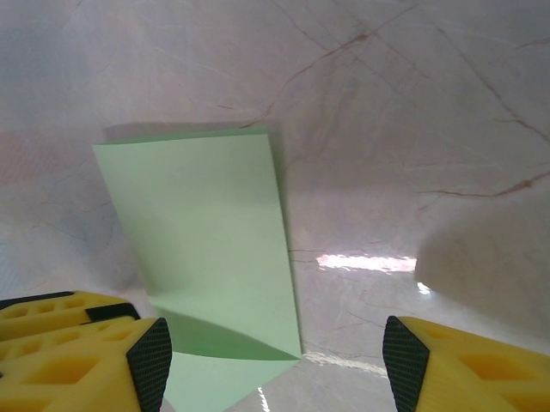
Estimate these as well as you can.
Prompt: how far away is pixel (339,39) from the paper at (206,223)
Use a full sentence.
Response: Measured in 3D, the distance from the paper at (206,223) to pixel (339,39) is 91 mm.

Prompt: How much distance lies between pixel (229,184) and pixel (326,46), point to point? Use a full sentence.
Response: The real-world distance between pixel (229,184) and pixel (326,46) is approximately 61 mm.

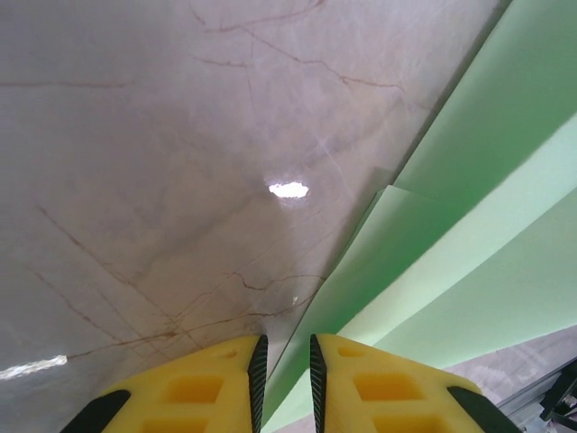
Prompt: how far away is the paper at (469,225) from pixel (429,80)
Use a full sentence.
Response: Measured in 3D, the distance from pixel (429,80) to the paper at (469,225) is 38 mm.

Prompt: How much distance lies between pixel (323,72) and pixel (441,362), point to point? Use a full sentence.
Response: The real-world distance between pixel (323,72) and pixel (441,362) is approximately 140 mm.

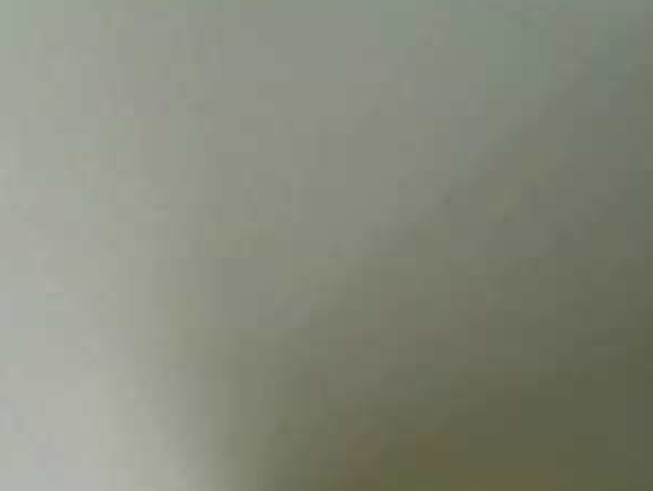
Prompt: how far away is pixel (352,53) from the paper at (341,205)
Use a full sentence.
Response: Measured in 3D, the distance from the paper at (341,205) to pixel (352,53) is 12 mm.

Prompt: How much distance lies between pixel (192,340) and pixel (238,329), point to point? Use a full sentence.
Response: The real-world distance between pixel (192,340) and pixel (238,329) is approximately 6 mm.

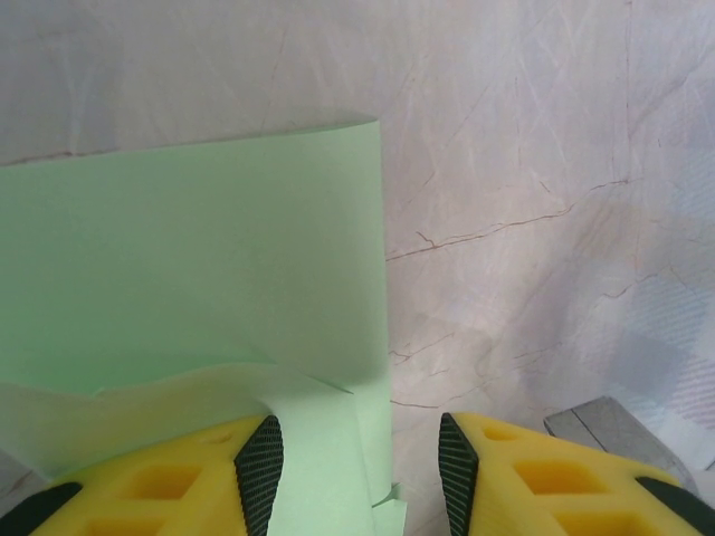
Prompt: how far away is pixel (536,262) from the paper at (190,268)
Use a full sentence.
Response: Measured in 3D, the distance from the paper at (190,268) to pixel (536,262) is 106 mm.

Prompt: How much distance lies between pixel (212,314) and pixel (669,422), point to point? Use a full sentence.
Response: The real-world distance between pixel (212,314) and pixel (669,422) is approximately 368 mm.

